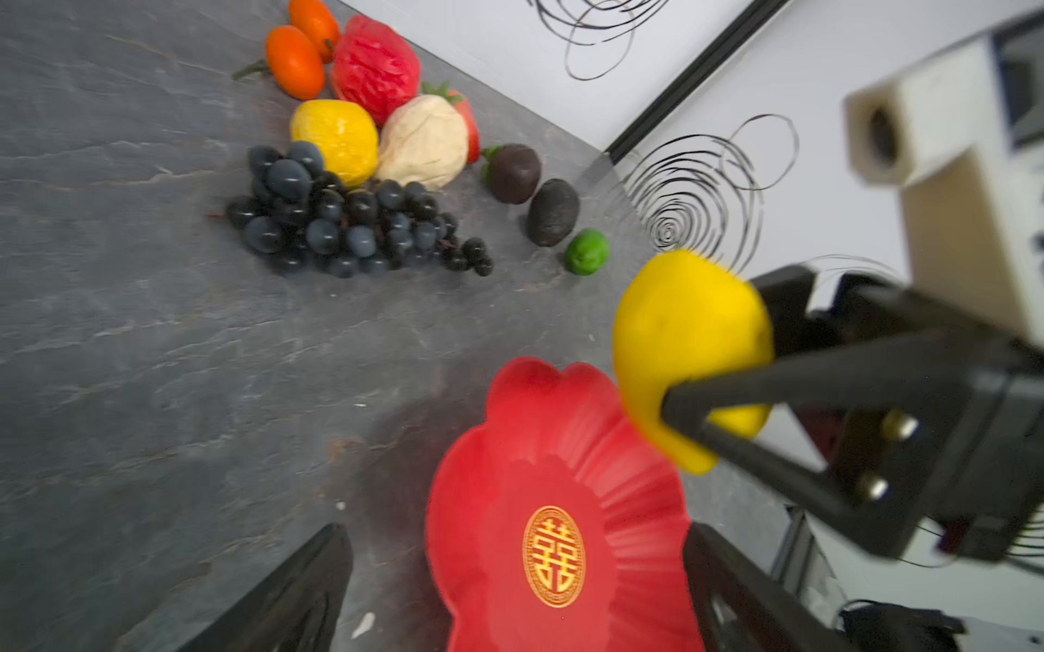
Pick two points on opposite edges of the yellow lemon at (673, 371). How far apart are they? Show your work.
Physical size ≈ 7.1 cm
Endpoints: (641, 431), (727, 272)
Apparent size = √((727 - 641)² + (431 - 272)²) = 181 px
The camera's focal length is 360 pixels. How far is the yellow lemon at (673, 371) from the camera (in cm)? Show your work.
Distance = focal length · physical size / apparent size = 360 · 7.1 / 181 = 14.1 cm
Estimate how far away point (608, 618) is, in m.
0.27
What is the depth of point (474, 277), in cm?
34.2
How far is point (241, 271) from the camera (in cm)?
21.2
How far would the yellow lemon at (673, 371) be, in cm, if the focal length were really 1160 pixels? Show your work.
Distance = focal length · physical size / apparent size = 1160 · 7.1 / 181 = 45.5 cm
